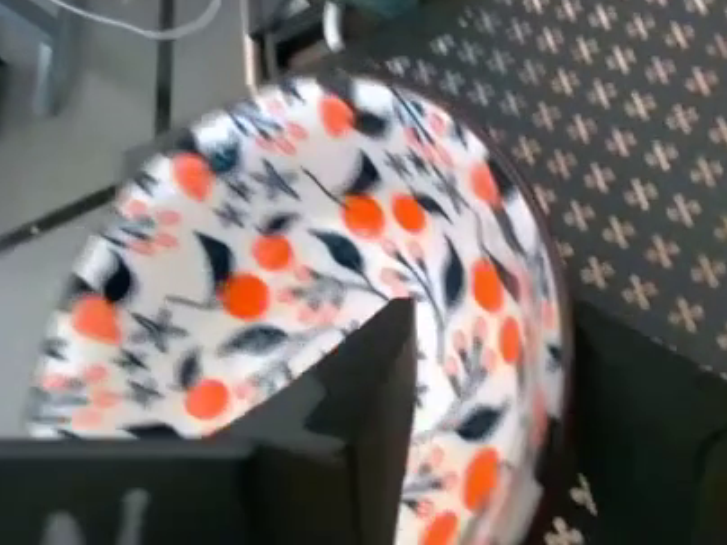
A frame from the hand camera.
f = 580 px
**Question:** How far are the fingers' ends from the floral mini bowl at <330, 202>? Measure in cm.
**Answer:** 4.2 centimeters

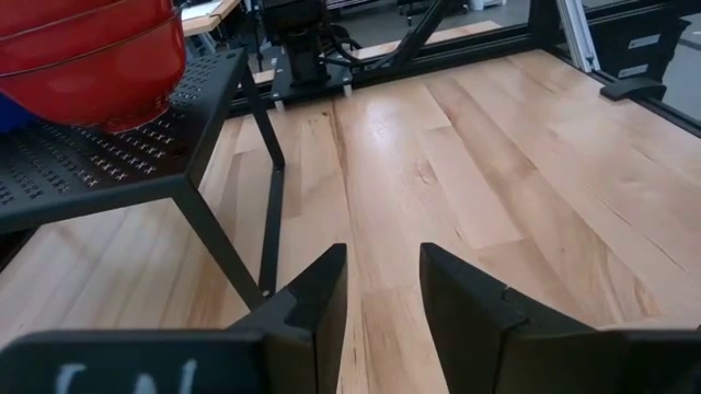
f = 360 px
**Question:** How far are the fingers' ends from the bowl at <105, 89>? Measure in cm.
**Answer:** 19.4 centimeters

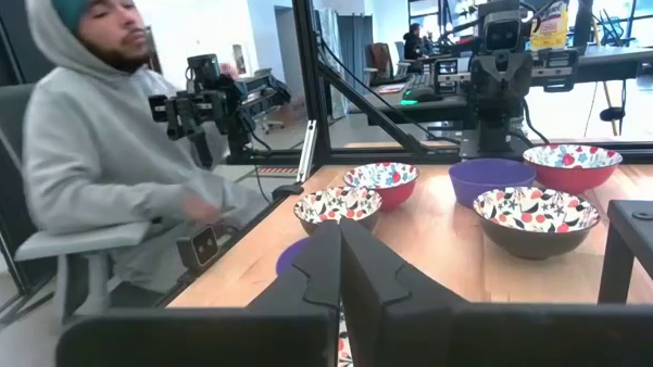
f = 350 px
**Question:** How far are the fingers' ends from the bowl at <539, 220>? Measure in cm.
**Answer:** 40.9 centimeters

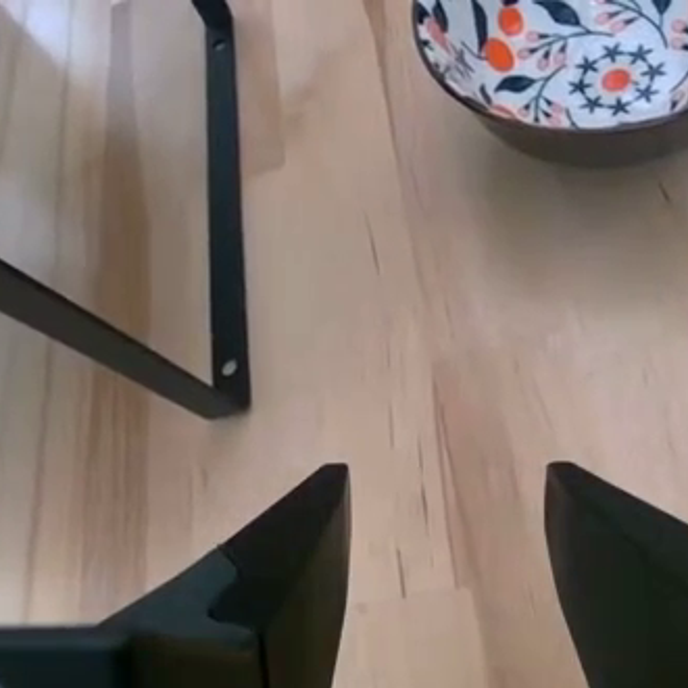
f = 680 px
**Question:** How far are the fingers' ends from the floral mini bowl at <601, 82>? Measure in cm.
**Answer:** 18.6 centimeters

